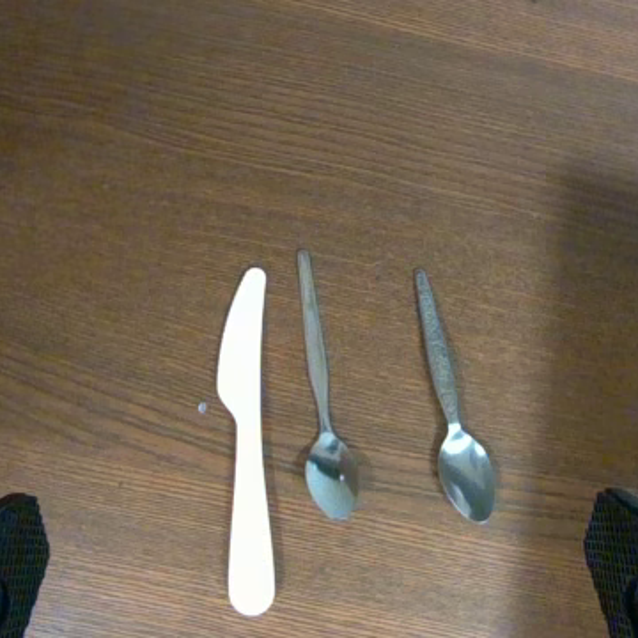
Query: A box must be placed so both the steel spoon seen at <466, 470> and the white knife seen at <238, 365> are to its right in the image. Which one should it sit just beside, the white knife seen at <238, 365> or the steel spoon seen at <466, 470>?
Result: the white knife
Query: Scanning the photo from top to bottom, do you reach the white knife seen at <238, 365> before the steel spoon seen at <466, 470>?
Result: yes
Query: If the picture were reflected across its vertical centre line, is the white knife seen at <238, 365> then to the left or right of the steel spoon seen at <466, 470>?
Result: right
